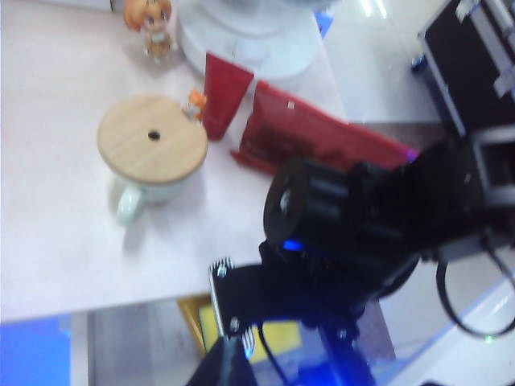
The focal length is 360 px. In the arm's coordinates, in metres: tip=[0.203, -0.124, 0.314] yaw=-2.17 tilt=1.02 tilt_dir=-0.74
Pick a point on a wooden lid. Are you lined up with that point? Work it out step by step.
Wooden lid: pixel (154, 153)
Spot straight below the gripper: (180, 378)
Gap right in the picture ≈ -0.053 m
Gap up in the picture ≈ 0.190 m
Picture right, in the arm's axes = (cos(yaw), sin(yaw)) = (cos(-2.17), sin(-2.17)) = (-0.564, -0.826)
Picture up, in the arm's axes = (-sin(yaw), cos(yaw)) = (0.826, -0.564)
Move = gap right × picture right + gap up × picture up = -0.053 × (-0.564, -0.826) + 0.190 × (0.826, -0.564) = (0.187, -0.063) m
New position = tip + move = (0.203, -0.124) + (0.187, -0.063) = (0.390, -0.187) m
Distance to move = √(0.187² + (-0.063)²) = 0.197 m
Lined up (within 0.02 m)? 0.197 ≥ 0.02, so no
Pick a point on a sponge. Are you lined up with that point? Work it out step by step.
Sponge: pixel (278, 338)
Spot straight below the gripper: (180, 378)
Gap right in the picture ≈ 0.102 m
Gap up in the picture ≈ 0.043 m
Picture right, in the arm's axes = (cos(yaw), sin(yaw)) = (cos(-2.17), sin(-2.17)) = (-0.564, -0.826)
Picture up, in the arm's axes = (-sin(yaw), cos(yaw)) = (0.826, -0.564)
Move = gap right × picture right + gap up × picture up = 0.102 × (-0.564, -0.826) + 0.043 × (0.826, -0.564) = (-0.022, -0.109) m
New position = tip + move = (0.203, -0.124) + (-0.022, -0.109) = (0.181, -0.233) m
Distance to move = √((-0.022)² + (-0.109)²) = 0.111 m
Lined up (within 0.02 m)? 0.111 ≥ 0.02, so no
